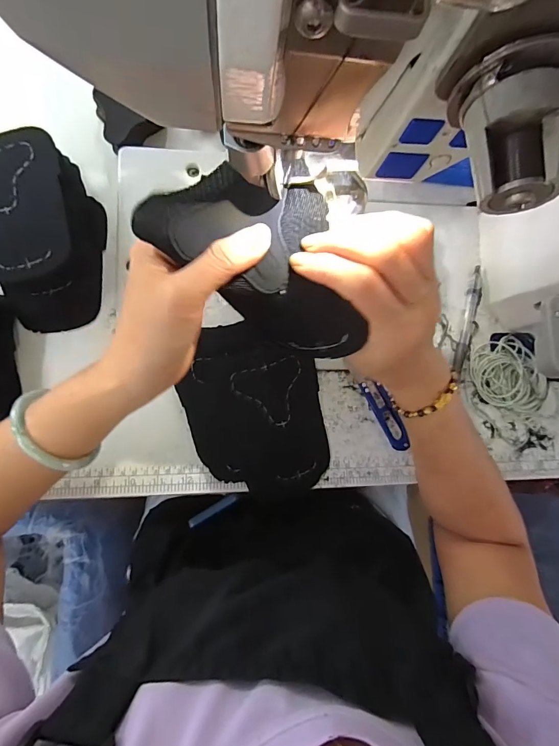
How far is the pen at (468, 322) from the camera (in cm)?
41.6
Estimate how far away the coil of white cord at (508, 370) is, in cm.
41.6
